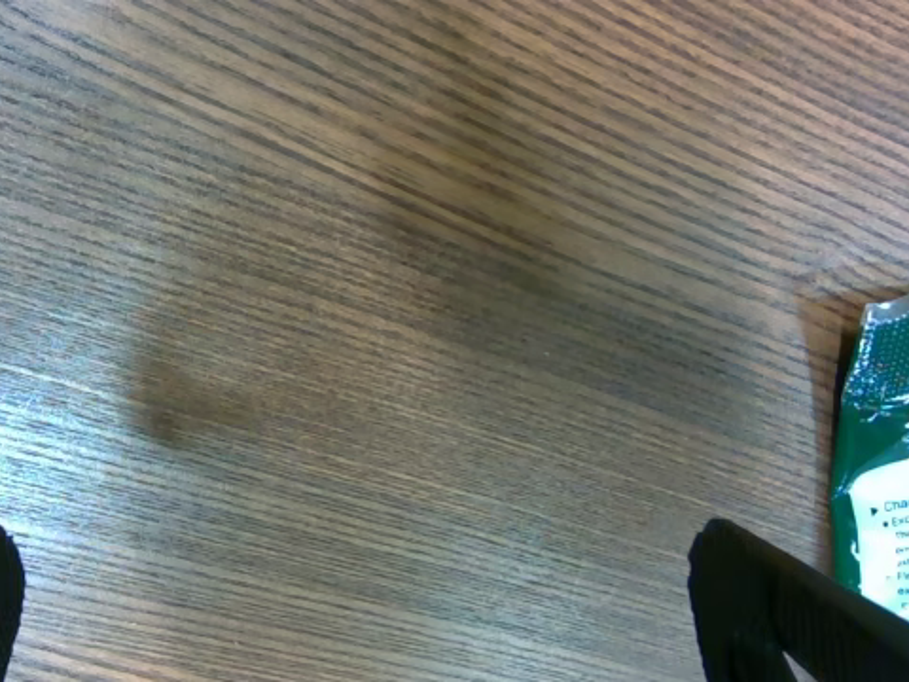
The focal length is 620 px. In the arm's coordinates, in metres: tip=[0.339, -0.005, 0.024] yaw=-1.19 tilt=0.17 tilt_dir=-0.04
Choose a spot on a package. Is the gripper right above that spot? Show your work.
Package: at (906, 427)
Where the gripper would land: (355, 451)
Gap right in the image ≈ 0.124 m
Gap up in the image ≈ 0.003 m
Image right, in the arm's axes = (cos(yaw), sin(yaw)) = (cos(-1.19), sin(-1.19)) = (0.372, -0.928)
Image up, in the arm's axes = (-sin(yaw), cos(yaw)) = (0.928, 0.372)
Move = gap right × image right + gap up × image up = 0.124 × (0.372, -0.928) + 0.003 × (0.928, 0.372) = (0.049, -0.114) m
Target = tip + move = (0.339, -0.005) + (0.049, -0.114) = (0.388, -0.119) m
Length of the move = √(0.049² + (-0.114)²) = 0.124 m
Lined up (within 0.02 m)? 0.124 ≥ 0.02, so no
